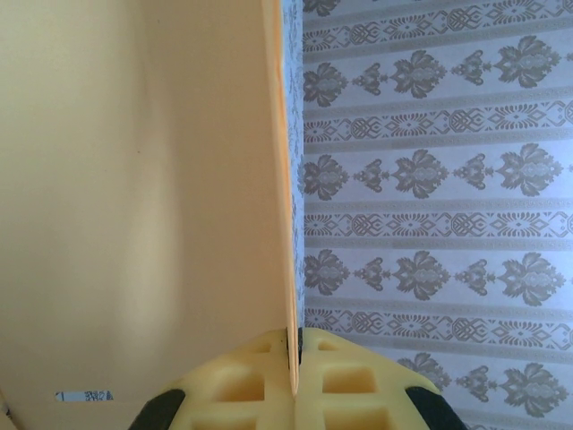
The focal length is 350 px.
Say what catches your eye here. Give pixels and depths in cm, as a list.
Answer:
- paper box [133, 179]: 12.2 cm

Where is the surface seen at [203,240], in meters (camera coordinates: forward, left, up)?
(0.126, 0.031, -0.009)

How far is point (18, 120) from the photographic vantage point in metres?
0.112

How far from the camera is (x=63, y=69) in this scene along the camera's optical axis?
11.0 centimetres

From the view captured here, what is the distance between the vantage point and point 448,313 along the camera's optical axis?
47.5 centimetres

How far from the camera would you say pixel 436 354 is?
47.8 centimetres

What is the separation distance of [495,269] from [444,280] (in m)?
0.066

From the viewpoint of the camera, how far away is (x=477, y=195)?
46.8cm

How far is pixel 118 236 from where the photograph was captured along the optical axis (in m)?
0.125

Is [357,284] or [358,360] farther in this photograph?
[357,284]

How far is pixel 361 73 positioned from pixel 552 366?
1.538ft

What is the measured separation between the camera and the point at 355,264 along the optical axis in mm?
511

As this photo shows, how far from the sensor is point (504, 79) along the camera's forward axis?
461 millimetres

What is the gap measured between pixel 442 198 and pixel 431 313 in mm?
160

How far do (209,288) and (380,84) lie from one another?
46.4 cm

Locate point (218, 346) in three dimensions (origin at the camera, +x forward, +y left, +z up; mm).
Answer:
(131, 27, -49)

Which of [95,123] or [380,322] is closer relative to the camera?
[95,123]

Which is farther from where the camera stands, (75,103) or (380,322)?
(380,322)
